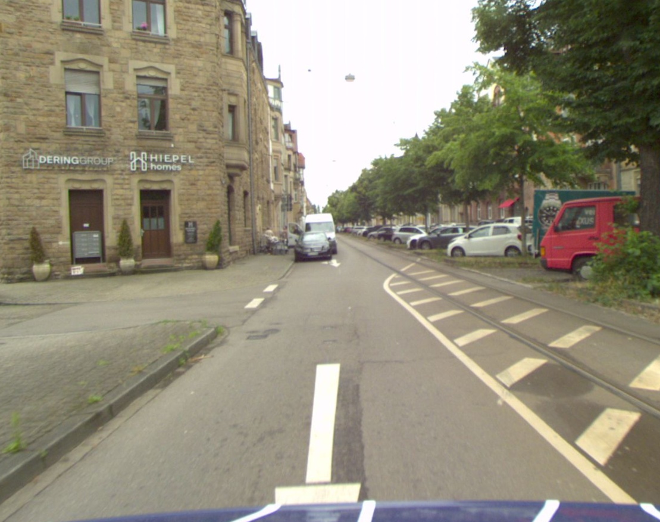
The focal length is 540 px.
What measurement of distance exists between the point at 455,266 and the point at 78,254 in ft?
43.3

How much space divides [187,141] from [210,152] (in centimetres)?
94

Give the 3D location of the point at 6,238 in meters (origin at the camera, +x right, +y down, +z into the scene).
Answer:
(-10.30, -0.78, 18.19)

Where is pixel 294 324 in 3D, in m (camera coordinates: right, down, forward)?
(-0.59, 1.10, 9.76)

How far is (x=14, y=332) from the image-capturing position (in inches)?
403

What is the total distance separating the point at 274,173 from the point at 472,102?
24.6 metres

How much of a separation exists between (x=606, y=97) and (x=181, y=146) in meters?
15.5

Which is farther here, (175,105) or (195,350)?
(175,105)

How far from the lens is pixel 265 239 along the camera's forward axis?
104 ft

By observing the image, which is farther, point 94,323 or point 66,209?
point 66,209

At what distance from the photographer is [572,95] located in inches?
384

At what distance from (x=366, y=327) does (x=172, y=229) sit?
44.5ft

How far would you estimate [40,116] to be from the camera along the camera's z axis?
18383mm

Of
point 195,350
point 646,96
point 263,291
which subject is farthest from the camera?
point 263,291

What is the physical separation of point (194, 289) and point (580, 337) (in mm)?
11731

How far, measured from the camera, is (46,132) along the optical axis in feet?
60.6

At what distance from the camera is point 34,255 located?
1811cm

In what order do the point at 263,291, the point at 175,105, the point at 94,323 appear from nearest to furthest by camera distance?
the point at 94,323 → the point at 263,291 → the point at 175,105

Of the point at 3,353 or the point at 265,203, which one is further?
the point at 265,203

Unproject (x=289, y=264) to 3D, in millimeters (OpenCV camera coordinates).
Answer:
(-1765, 122, 24859)

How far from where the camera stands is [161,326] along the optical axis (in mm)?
10275

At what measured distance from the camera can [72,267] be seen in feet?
64.1

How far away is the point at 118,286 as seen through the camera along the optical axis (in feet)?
56.6
